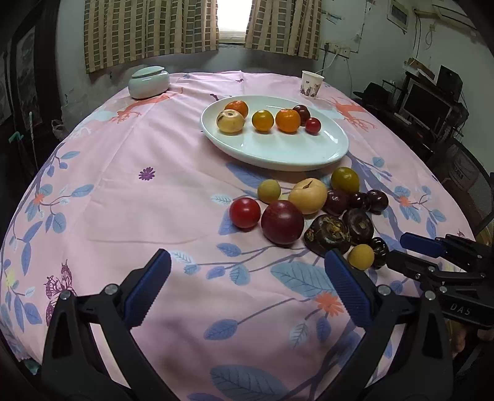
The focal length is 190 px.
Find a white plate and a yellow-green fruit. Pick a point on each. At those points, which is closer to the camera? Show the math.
White plate: at (301, 150), depth ≈ 28.9 cm
Yellow-green fruit: at (268, 190), depth ≈ 20.2 cm
Depths: 20.2 < 28.9
Answer: yellow-green fruit
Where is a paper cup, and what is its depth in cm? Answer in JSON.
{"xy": [311, 81], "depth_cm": 47.3}
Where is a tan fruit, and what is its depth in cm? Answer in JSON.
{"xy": [307, 195], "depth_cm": 18.9}
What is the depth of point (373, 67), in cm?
98.5
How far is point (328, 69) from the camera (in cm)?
104.1
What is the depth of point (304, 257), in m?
0.167
